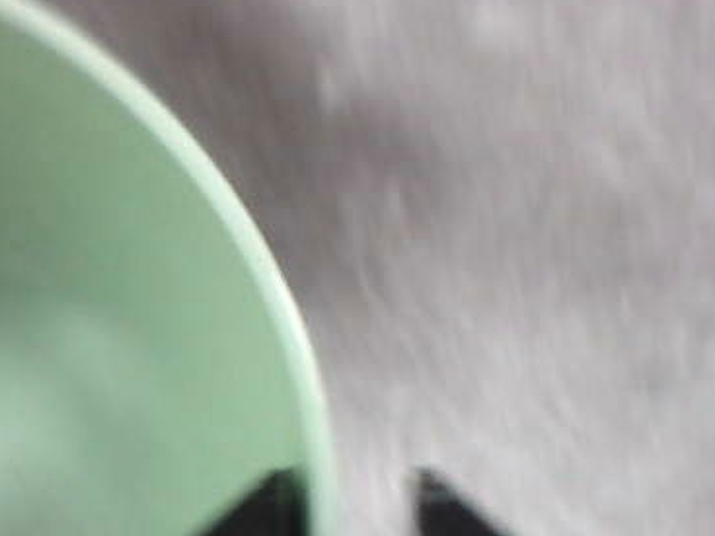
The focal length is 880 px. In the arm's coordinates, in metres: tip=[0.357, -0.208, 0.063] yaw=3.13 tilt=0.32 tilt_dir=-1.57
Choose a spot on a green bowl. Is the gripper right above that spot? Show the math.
Green bowl: pixel (14, 355)
Going straight down, the gripper lands at: (353, 431)
Gap right in the image ≈ -0.068 m
Gap up in the image ≈ 0.018 m
Image right, in the arm's axes = (cos(yaw), sin(yaw)) = (cos(3.13), sin(3.13)) = (-1.000, 0.012)
Image up, in the arm's axes = (-sin(yaw), cos(yaw)) = (-0.012, -1.000)
Move = gap right · image right + gap up · image up = -0.068 · (-1.000, 0.012) + 0.018 · (-0.012, -1.000) = (0.068, -0.019) m
New position = tip + move = (0.357, -0.208) + (0.068, -0.019) = (0.425, -0.227) m
Length of the move = √(0.068² + (-0.019)²) = 0.071 m
Lined up (within 0.02 m)? 0.071 ≥ 0.02, so no
